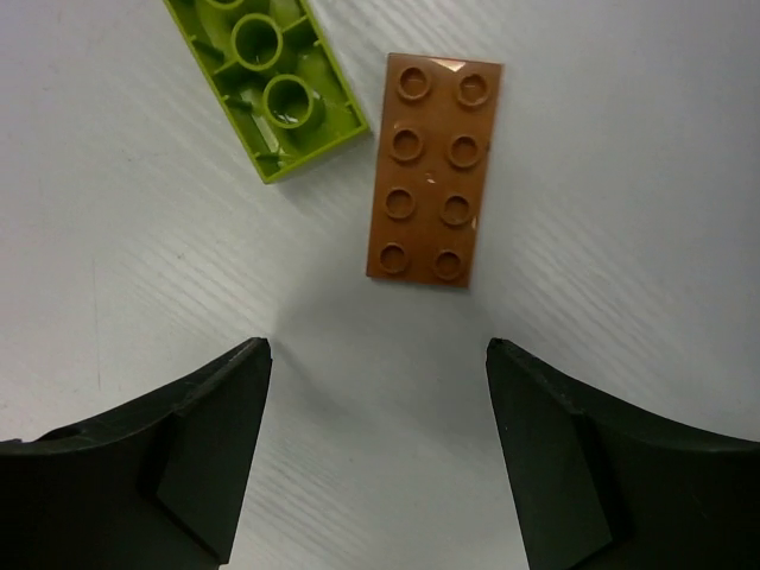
A point one quarter of the way from the lime brick near x=267, y=77 toward the brown brick near x=432, y=168 lies on which side of the lime brick near x=267, y=77, right or left?
1) left
2) right
=> 2
If the image were mirrored left-to-right, which side would the lime brick near x=267, y=77 be on relative to the brown brick near x=432, y=168, left or right?
1) left
2) right
=> 2
